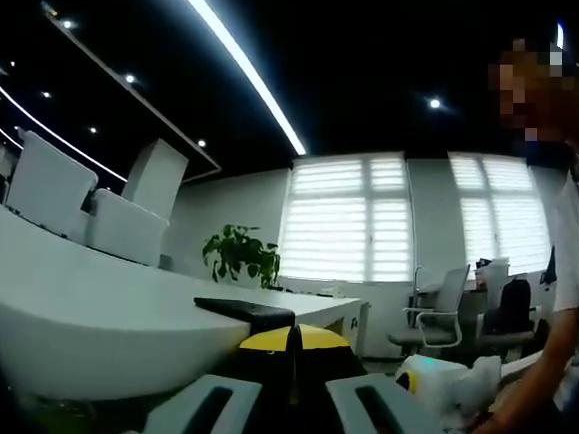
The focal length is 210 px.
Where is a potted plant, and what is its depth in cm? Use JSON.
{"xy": [240, 252], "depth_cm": 101.8}
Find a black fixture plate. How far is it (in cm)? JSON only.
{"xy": [243, 311], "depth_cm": 9.9}
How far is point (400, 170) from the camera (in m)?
2.541
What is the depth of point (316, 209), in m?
2.793
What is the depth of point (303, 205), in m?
2.884
